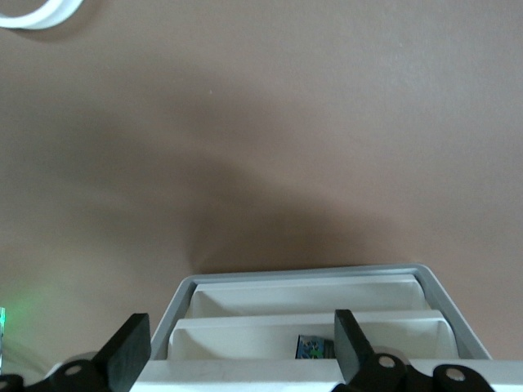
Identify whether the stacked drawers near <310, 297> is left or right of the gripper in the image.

right

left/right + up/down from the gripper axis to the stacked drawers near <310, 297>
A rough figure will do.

right by 6cm, down by 6cm

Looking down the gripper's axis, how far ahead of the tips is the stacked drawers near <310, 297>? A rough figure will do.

18cm

